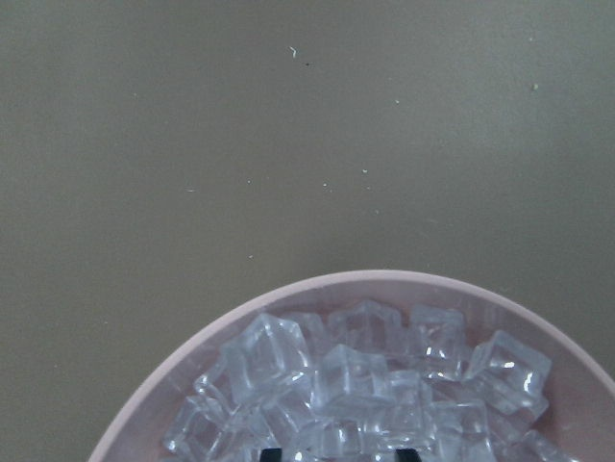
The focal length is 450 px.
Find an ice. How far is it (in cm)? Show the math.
Location: (506, 372)
Endpoints: (473, 354), (542, 395)
Size in pixels = √((542 - 473)² + (395 - 354)²) = 80 px
Physical size ≈ 3.0 cm
Depth = focal length · physical size / size in pixels = 450 · 3.0 / 80 = 16.9 cm
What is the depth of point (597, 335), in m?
0.256
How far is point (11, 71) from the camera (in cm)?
24.8
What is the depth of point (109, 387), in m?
0.222
